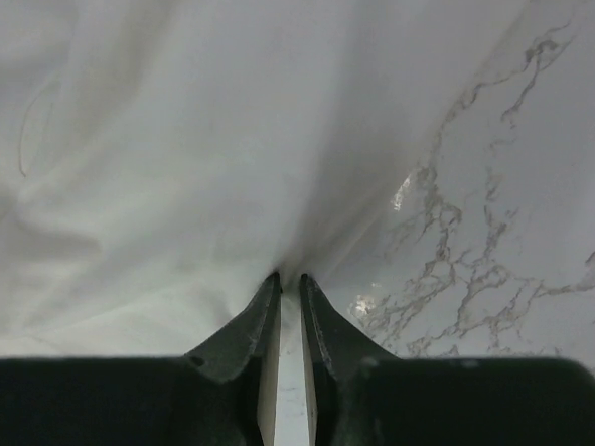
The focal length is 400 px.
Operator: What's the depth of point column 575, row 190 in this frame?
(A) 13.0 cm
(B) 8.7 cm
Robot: (A)
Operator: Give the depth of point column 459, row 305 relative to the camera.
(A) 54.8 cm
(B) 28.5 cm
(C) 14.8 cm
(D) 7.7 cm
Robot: (C)
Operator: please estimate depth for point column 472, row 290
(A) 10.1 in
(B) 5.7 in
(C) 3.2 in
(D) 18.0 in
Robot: (B)
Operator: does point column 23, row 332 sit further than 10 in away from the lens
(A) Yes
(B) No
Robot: (B)
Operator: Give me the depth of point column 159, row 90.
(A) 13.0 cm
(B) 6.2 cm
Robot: (A)
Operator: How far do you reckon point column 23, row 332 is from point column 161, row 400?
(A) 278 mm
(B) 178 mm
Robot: (B)
